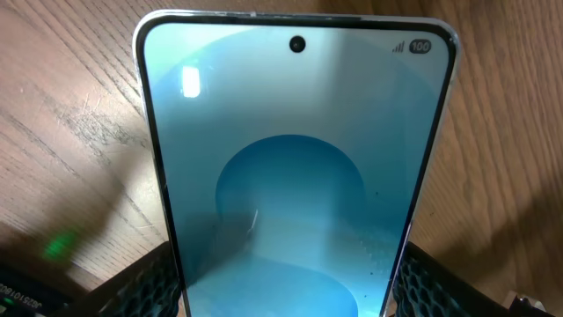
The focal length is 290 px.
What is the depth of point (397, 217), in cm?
8.1
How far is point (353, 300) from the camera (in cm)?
9.5
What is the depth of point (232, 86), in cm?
6.5
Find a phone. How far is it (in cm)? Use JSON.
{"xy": [296, 99], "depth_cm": 6.6}
